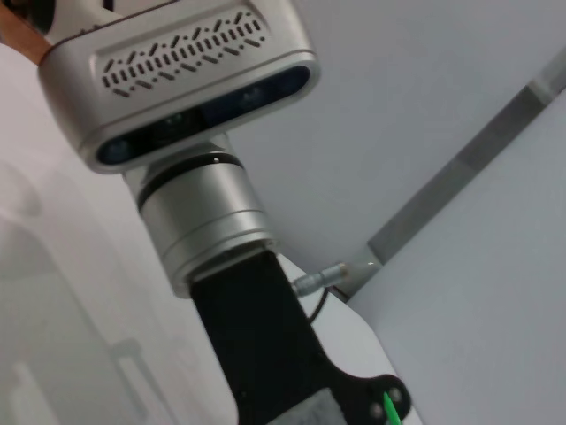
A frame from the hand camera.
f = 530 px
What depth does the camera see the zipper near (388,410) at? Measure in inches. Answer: 8 in.
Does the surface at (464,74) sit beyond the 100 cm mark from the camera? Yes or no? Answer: No.
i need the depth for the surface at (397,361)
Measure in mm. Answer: 704 mm.
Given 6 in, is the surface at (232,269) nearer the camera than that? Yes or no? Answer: No.
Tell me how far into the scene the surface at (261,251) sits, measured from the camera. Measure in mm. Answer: 224 mm.
